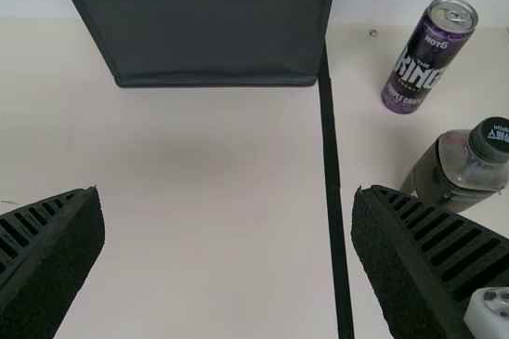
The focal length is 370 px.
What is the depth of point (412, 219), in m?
0.094
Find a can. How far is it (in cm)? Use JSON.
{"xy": [449, 20], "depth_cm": 39.3}
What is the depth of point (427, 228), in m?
0.090
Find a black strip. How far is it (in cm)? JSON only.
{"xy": [324, 84], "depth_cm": 53.9}
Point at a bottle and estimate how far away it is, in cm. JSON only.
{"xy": [463, 169], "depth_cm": 33.9}
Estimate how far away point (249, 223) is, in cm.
44.7
